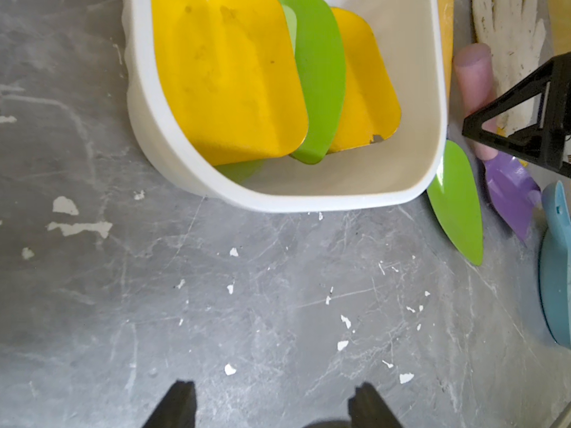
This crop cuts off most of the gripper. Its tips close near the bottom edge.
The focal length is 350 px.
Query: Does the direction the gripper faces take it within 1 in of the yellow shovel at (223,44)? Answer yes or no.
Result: no
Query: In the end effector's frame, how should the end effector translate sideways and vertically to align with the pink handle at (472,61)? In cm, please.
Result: 17.8 cm to the right, 5.3 cm up
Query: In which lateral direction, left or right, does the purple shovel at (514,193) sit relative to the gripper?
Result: right
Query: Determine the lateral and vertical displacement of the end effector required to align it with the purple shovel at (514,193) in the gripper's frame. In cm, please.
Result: 25.3 cm to the right, 6.5 cm down
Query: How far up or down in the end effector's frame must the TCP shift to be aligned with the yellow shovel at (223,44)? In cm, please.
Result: 7.5 cm up
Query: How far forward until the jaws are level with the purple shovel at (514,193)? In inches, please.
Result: 10.2 in
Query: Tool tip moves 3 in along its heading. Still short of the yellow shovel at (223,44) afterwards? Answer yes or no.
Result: yes
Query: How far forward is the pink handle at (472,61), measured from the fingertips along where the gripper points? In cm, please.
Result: 25.8 cm
